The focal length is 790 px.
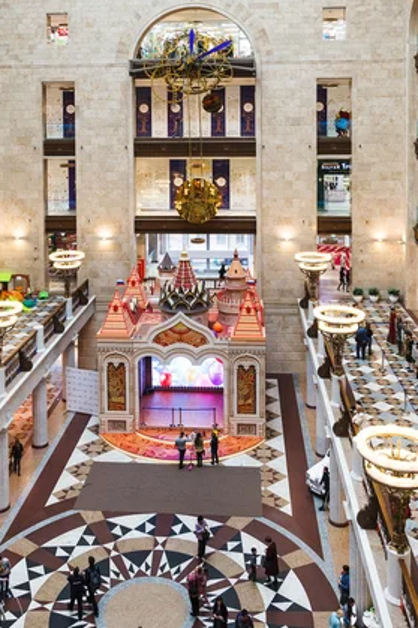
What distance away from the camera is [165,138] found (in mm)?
30664

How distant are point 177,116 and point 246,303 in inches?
438

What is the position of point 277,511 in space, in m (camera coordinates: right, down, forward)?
(1.75, 5.03, 20.15)

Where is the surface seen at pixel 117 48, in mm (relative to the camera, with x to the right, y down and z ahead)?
(-3505, -10172, 29851)

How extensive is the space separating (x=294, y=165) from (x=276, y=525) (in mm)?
15373

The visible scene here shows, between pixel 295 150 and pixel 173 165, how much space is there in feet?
19.6

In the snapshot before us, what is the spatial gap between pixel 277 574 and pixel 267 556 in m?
0.64

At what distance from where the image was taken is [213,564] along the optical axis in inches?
700

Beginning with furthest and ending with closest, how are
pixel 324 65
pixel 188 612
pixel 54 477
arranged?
pixel 324 65
pixel 54 477
pixel 188 612

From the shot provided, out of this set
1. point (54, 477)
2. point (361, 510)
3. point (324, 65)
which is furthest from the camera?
point (324, 65)

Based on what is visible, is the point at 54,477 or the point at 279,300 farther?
the point at 279,300

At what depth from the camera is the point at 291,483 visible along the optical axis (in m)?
21.8

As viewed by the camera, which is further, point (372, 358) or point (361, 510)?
point (372, 358)

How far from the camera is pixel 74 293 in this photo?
29.0 meters

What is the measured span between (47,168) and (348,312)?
58.5 feet

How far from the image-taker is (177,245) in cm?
3804

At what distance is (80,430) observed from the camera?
25.6 metres

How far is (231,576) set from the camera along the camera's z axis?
56.8 feet

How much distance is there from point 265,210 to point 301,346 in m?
5.53

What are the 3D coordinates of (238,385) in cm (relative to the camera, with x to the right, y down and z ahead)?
(95, 228, 2503)

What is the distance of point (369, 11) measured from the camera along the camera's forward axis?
2909cm

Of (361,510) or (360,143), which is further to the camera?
(360,143)

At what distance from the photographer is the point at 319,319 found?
1798cm
